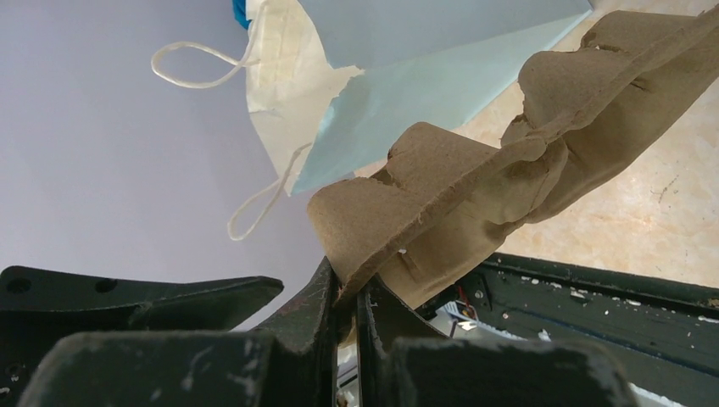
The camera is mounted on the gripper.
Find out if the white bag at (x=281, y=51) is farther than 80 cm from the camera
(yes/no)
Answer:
No
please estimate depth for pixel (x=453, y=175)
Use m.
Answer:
Looks like 0.115 m.
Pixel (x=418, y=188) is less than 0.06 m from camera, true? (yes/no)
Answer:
No
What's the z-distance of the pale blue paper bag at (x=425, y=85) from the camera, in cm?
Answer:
Depth: 30.0 cm.
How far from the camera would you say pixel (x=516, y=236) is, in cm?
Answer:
Looks like 50.9 cm.
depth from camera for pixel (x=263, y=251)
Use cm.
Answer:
84.6 cm, roughly.
